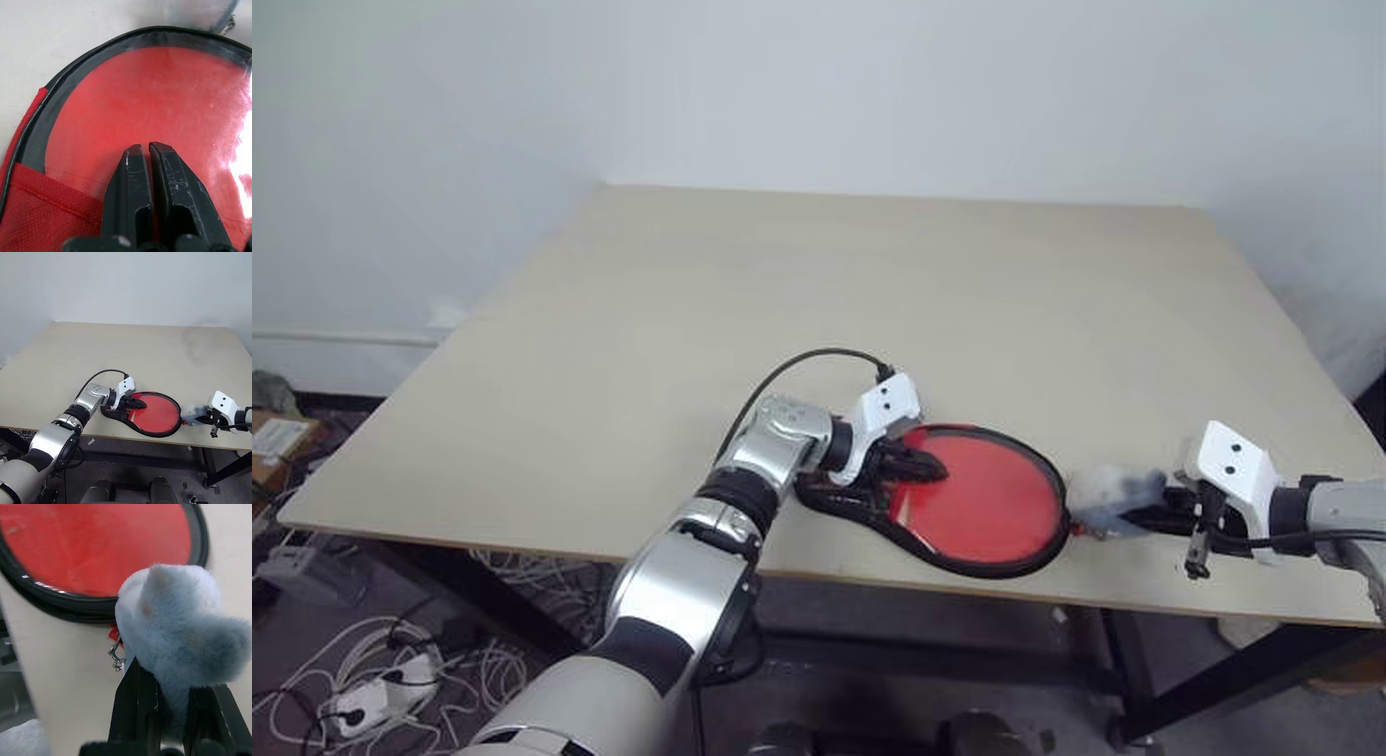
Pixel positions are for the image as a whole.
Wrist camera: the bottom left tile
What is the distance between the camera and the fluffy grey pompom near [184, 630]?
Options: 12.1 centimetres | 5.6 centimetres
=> 5.6 centimetres
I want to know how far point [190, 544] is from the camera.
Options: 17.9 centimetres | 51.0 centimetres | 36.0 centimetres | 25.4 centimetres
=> 17.9 centimetres
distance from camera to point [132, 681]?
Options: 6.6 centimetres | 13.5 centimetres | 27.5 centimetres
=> 6.6 centimetres
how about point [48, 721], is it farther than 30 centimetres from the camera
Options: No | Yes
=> No
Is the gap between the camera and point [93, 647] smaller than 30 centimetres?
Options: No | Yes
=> Yes
